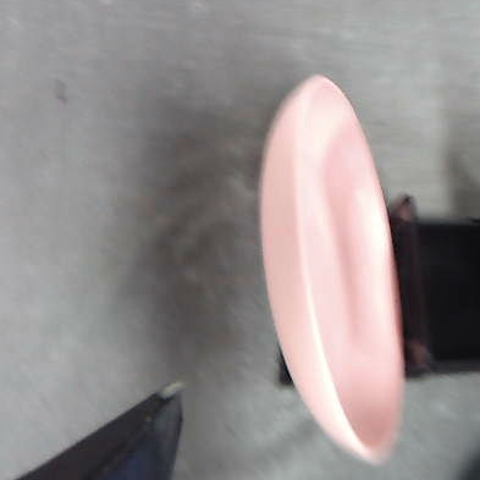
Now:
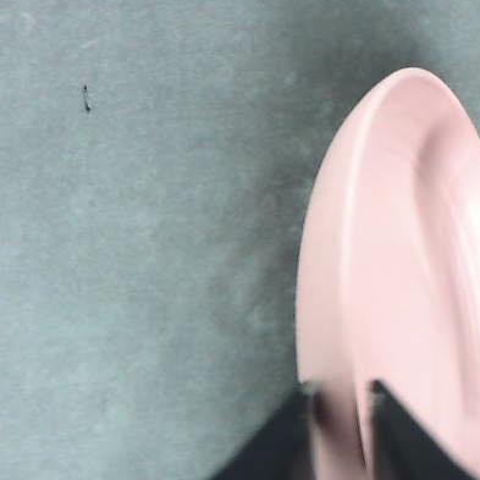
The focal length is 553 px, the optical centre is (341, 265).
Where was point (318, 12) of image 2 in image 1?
[252, 56]
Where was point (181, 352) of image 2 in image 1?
[127, 294]
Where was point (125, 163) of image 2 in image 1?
[90, 144]
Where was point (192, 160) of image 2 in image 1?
[147, 149]
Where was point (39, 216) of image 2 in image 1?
[12, 178]
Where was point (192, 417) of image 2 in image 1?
[133, 346]
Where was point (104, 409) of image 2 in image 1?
[57, 337]
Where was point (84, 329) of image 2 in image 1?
[45, 270]
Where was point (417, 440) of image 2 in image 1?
on the gripper
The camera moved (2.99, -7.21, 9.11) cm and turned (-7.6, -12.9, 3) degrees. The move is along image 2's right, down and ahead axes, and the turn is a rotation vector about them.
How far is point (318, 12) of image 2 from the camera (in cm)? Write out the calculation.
In image 1: (252, 56)
Lens distortion: small
With the camera's turn undone = (252, 56) rotated by (7.6, 12.9, -3) degrees = (363, -27)
Parallax in x = 363 - 318 = 45 px
Pixels from centre = 363 - 341 = 22 px
Depth = (focal length * move right - pixels from centre * move ahead) / parallax = (553 * 2.99 - 22 * 9.11) / 45 = (1653.47 - 200.42) / 45 = 1453.05 / 45 = 32.3 cm
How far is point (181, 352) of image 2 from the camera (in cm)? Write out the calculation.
In image 1: (127, 294)
Lens distortion: small
With the camera's turn undone = (127, 294) rotated by (7.6, 12.9, -3) degrees = (261, 228)
Parallax in y = 228 - 352 = -124 px
Pixels from centre = 228 - 265 = -37 px
Depth = (focal length * move down - pixels from centre * move ahead) / parallax = (553 * (-7.21) - (-37) * 9.11) / (-124) = (-3987.13 - (-337.07)) / (-124) = -3650.06 / (-124) = 29.4 cm
